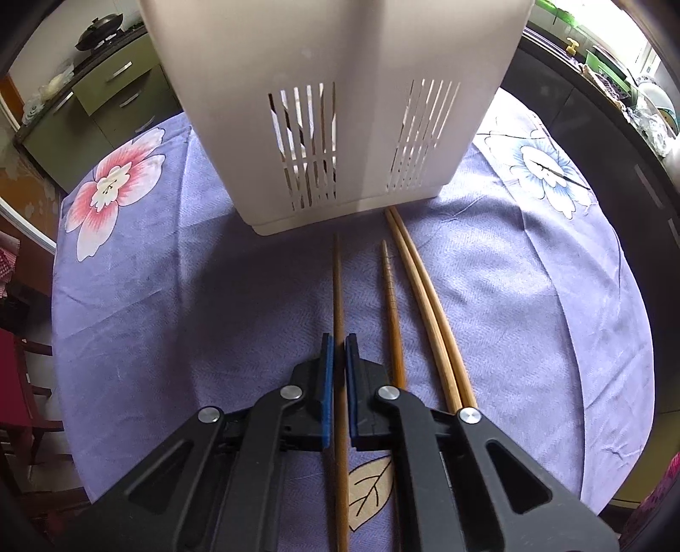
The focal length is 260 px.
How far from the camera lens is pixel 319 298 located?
0.479 feet

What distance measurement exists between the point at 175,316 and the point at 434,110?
0.18 m

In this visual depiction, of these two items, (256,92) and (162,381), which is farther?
(162,381)

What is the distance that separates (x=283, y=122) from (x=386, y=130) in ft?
0.15

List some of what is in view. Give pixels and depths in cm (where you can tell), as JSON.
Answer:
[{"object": "red chair", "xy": [16, 382]}, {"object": "white slotted utensil holder", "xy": [340, 111], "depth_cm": 8.5}, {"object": "purple flowered cloth", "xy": [169, 297], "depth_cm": 14.5}]

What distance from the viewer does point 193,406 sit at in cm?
12.2

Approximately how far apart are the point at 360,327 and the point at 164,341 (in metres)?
0.12

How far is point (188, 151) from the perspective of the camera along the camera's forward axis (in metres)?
0.19

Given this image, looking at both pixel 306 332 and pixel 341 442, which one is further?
pixel 306 332

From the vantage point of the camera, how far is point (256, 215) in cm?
13.4

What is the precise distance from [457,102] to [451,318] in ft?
0.38

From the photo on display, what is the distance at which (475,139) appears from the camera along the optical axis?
0.20 meters

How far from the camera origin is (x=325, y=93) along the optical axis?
75 mm

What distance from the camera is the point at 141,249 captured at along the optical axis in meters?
0.16

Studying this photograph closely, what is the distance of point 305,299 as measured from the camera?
14.5cm

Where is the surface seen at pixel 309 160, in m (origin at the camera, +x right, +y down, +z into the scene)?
(-0.013, -0.052, 0.107)

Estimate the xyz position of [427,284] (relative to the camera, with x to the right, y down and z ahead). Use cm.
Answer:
(5.2, 0.4, 14.5)

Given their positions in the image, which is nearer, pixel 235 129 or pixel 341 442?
pixel 235 129
